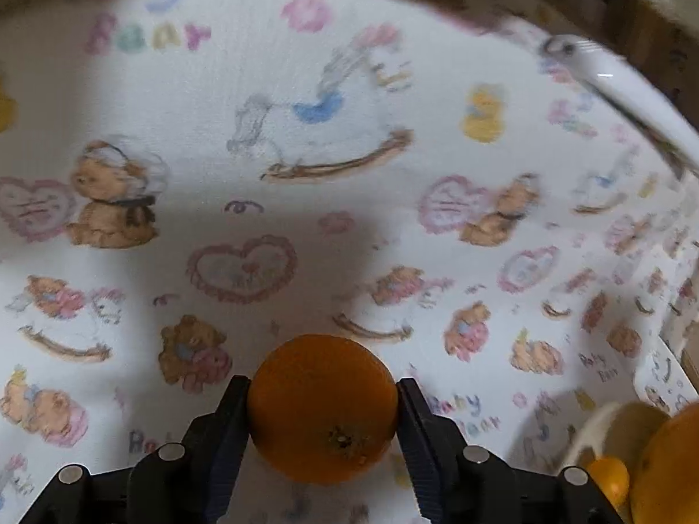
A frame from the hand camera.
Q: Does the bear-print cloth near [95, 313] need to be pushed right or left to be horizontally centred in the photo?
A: Right
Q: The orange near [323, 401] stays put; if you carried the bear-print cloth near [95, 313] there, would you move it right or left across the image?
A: Right
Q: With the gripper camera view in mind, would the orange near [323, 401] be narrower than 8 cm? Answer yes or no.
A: Yes
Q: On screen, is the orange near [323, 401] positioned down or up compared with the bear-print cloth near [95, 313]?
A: Down
